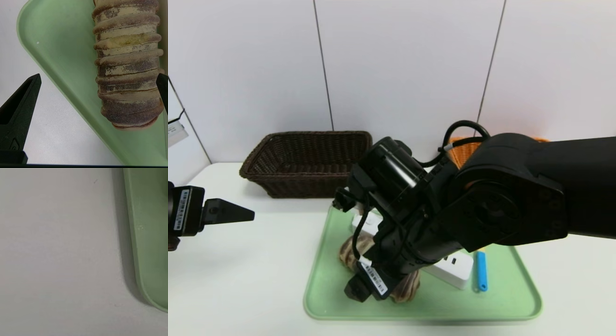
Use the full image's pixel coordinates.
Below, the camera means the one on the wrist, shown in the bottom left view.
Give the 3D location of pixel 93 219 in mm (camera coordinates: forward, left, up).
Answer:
(290, -7, 27)

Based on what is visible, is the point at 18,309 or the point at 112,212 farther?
the point at 112,212

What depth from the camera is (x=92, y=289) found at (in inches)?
11.34

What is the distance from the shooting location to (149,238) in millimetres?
304

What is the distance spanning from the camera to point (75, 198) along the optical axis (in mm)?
285

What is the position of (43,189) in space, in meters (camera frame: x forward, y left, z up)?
(0.276, 0.033, 0.050)

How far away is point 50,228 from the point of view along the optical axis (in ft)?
0.910

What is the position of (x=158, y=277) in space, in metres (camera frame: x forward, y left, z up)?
(0.306, -0.062, -0.022)

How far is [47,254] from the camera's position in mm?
276

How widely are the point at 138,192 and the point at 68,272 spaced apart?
0.090 metres

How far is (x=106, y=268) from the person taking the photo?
0.293 meters

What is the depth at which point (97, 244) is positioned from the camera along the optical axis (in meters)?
0.290

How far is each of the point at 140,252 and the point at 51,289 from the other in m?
0.082

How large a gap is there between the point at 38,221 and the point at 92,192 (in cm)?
5.2

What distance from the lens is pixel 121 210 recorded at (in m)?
0.298

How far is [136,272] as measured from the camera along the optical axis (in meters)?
0.294

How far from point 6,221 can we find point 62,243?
0.049 m

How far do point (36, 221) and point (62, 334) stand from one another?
9.4cm

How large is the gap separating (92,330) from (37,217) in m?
0.103
